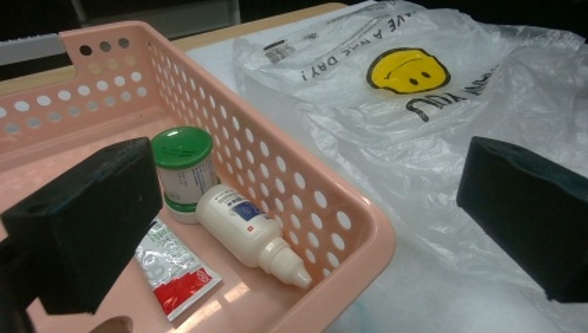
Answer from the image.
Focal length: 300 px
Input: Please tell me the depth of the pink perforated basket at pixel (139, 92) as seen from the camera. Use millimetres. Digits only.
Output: 292
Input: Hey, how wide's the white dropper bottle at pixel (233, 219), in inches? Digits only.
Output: 1.1
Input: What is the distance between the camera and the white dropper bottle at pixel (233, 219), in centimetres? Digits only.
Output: 17.5
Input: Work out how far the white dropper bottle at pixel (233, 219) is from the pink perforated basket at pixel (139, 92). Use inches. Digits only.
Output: 7.7
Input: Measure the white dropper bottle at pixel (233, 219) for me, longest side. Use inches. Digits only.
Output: 3.2
